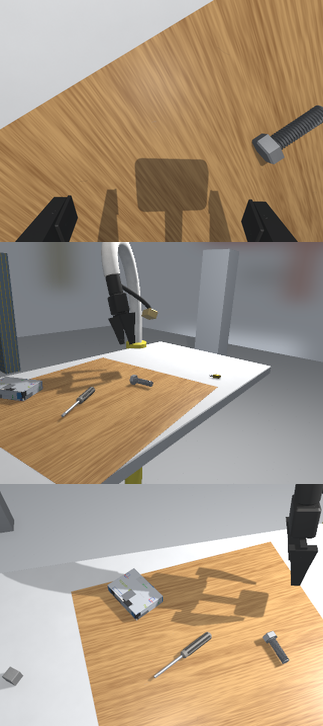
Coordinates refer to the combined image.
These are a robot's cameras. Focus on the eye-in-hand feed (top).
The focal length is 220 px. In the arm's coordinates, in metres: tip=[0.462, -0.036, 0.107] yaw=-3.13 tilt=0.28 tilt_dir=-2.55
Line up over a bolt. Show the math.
Bolt: pixel (287, 135)
Spot straight below the gripper: (137, 128)
Gap right in the picture ≈ 0.131 m
Gap up in the picture ≈ -0.011 m
Picture right, in the arm's axes = (cos(yaw), sin(yaw)) = (cos(-3.13), sin(-3.13)) = (-1.000, -0.012)
Picture up, in the arm's axes = (-sin(yaw), cos(yaw)) = (0.012, -1.000)
Move = gap right * picture right + gap up * picture up = 0.131 * (-1.000, -0.012) + (-0.011) * (0.012, -1.000) = (-0.131, 0.009) m
New position = tip + move = (0.462, -0.036) + (-0.131, 0.009) = (0.331, -0.027) m
Distance to move = sqrt((-0.131)^2 + 0.009^2) = 0.131 m
Lined up to begin with (within 0.02 m)? 0.131 >= 0.02, so no
